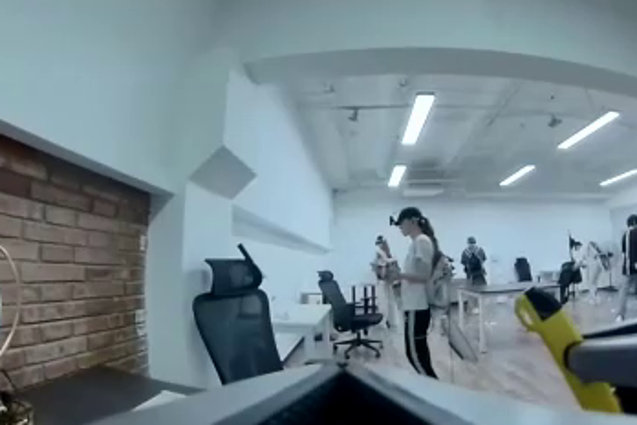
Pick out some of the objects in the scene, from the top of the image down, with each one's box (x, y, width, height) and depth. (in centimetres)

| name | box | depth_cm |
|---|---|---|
| black office chair | [318, 271, 65, 88] | 320.7 |
| white desk | [271, 304, 62, 57] | 177.4 |

